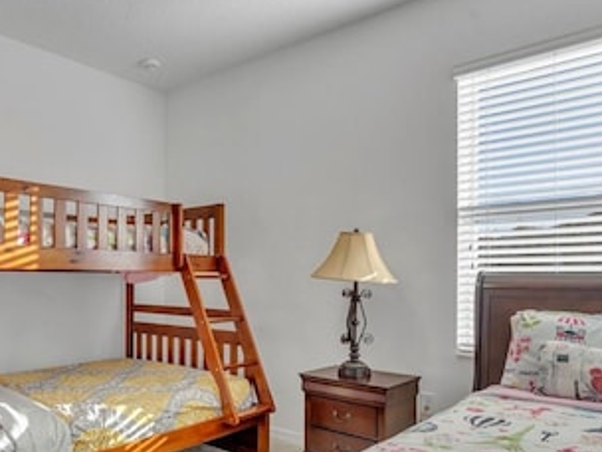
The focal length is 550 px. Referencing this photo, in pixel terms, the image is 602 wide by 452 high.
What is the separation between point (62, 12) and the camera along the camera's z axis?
331 centimetres

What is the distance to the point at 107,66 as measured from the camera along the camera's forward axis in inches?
163

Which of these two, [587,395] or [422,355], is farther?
[422,355]

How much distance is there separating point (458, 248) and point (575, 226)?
567 mm

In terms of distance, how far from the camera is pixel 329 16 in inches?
142

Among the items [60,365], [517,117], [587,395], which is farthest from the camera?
[60,365]

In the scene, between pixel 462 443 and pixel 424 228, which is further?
pixel 424 228

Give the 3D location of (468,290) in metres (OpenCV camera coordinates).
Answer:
(0.90, 0.37, 3.14)

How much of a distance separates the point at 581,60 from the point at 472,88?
514mm

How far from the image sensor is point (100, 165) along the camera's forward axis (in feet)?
13.6

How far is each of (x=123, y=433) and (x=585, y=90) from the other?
2.79 meters

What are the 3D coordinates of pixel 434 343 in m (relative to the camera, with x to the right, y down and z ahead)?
(0.74, 0.68, 3.18)

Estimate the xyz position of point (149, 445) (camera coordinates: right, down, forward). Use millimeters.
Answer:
(-783, 1127, 2637)

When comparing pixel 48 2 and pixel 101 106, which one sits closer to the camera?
pixel 48 2

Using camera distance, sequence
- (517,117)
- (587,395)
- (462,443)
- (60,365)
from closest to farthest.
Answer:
(462,443), (587,395), (517,117), (60,365)

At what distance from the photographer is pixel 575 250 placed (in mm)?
2861

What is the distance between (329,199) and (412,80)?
0.86m

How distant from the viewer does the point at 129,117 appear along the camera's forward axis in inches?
174

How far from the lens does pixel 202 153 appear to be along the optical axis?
443 cm

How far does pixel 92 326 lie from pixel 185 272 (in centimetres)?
122

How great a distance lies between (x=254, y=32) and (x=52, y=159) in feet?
5.45

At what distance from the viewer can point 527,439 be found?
174cm

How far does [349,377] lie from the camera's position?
2962mm
